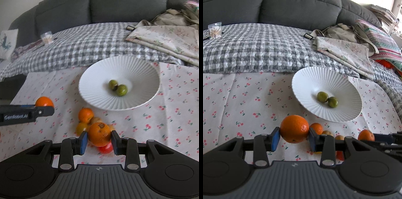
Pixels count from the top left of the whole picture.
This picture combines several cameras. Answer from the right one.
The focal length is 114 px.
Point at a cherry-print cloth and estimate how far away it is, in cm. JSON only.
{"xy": [219, 107], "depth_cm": 24.7}
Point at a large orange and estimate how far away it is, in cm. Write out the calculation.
Position in the image: (294, 128)
Edges: (280, 129), (309, 129)
Apparent span = 309 - 280 = 29 px
Actual span ~ 3.5 cm
Distance from the camera = focal length * actual span / apparent span = 114 * 3.5 / 29 = 13.8 cm
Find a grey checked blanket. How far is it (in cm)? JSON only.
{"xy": [250, 49], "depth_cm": 33.8}
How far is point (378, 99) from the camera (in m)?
0.368
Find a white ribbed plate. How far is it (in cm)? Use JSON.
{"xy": [326, 79], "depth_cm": 36.2}
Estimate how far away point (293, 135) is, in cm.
12.7
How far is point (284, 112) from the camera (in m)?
0.273
